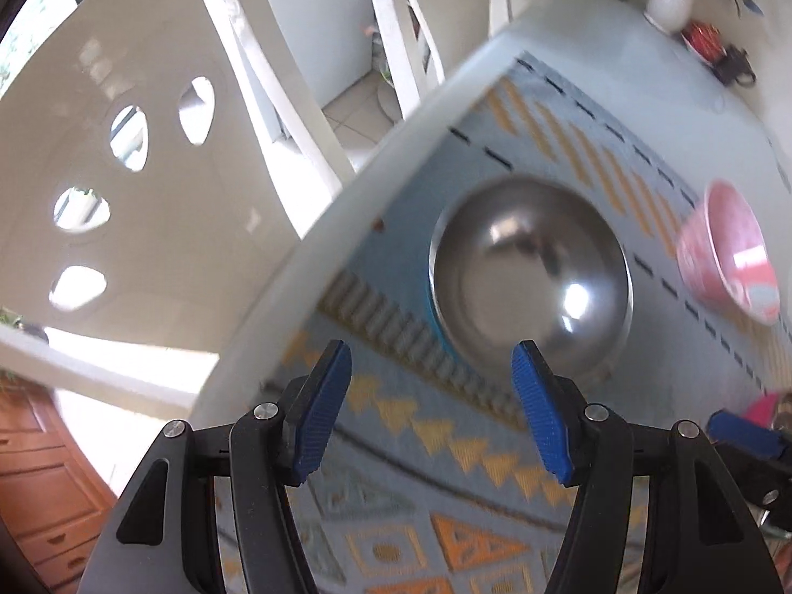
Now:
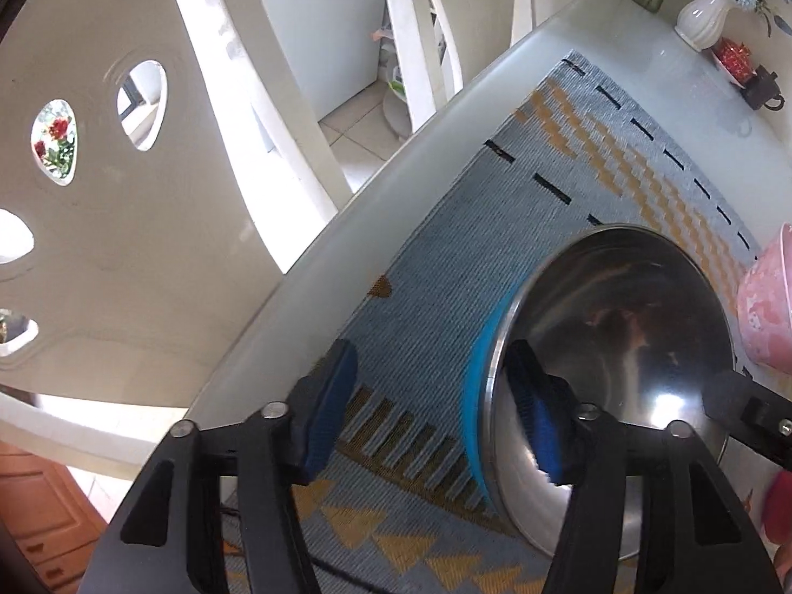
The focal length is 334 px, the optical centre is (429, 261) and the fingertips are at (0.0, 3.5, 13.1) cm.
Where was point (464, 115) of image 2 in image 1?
[434, 111]
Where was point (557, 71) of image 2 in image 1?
[510, 69]
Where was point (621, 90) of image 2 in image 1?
[566, 79]
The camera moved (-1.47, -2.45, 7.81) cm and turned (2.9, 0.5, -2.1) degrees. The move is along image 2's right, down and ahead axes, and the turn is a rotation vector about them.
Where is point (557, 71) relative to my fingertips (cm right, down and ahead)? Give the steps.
Match in image 1: (510, 69)
Lens distortion: too large to triangulate
Depth ≈ 21.5 cm
Right of the camera ≈ 10.0 cm
Down from the camera ≈ -14.8 cm
Offset = (right, down, depth) - fingertips = (10.0, -14.8, 21.5) - (0.0, 3.5, 13.1) = (10.0, -18.3, 8.4) cm
Between the fingers? no
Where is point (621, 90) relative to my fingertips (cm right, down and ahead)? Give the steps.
Match in image 1: (566, 79)
Lens distortion: too large to triangulate
Depth ≈ 22.3 cm
Right of the camera ≈ 16.5 cm
Down from the camera ≈ -14.6 cm
Offset = (right, down, depth) - fingertips = (16.5, -14.6, 22.3) - (0.0, 3.5, 13.1) = (16.5, -18.1, 9.2) cm
Between the fingers? no
